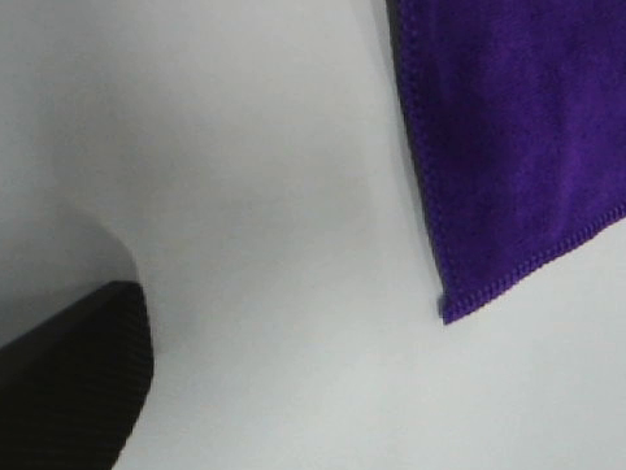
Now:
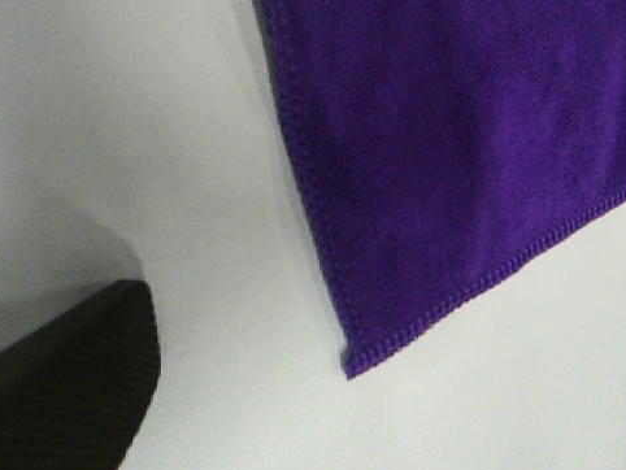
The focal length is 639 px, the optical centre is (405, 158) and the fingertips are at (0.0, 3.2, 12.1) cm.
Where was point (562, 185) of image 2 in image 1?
out of view
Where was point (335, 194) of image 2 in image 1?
[442, 151]
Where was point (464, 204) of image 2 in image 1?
[550, 169]
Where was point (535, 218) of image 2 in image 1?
[610, 189]
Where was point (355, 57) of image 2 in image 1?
[463, 27]
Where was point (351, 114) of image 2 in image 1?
[457, 79]
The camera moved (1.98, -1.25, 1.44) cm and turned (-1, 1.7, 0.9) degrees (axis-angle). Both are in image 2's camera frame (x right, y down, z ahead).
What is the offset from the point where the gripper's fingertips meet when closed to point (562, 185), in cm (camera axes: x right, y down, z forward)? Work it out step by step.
In image 1: out of view, so can't triangulate
Estimated depth ~ 18.9 cm
Right of the camera = (x - centre x) * depth / focal length = (562 - 405) * 18.9 / 639 = 4.6 cm
Down from the camera = (y - centre y) * depth / focal length = (185 - 158) * 18.9 / 639 = 0.8 cm
Offset = (right, down, depth) - fingertips = (4.6, 0.8, 18.9) - (0.0, 3.2, 12.1) = (4.6, -2.4, 6.8) cm
If I closed now, would that point be between the fingertips? no
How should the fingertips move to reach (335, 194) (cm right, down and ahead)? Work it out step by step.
In image 1: (442, 151)
Lens distortion: small
Corrected for the turn = (442, 151) rotated by (1, -1.7, -0.9) degrees = (423, 139)
Parallax in x = 423 - 335 = 88 px
Pixels from centre = 423 - 405 = 18 px
Depth = (focal length * move right - pixels from centre * move ahead) / parallax = (639 * 1.98 - 18 * 1.44) / 88 = (1265.22 - 25.92) / 88 = 1239.3 / 88 = 14.1 cm
Right of the camera = (x - centre x) * depth / focal length = (335 - 405) * 14.1 / 639 = -1.5 cm
Down from the camera = (y - centre y) * depth / focal length = (194 - 158) * 14.1 / 639 = 0.8 cm
Offset = (right, down, depth) - fingertips = (-1.5, 0.8, 14.1) - (0.0, 3.2, 12.1) = (-1.5, -2.4, 2.0) cm
If I closed now, would that point be between the fingertips? no
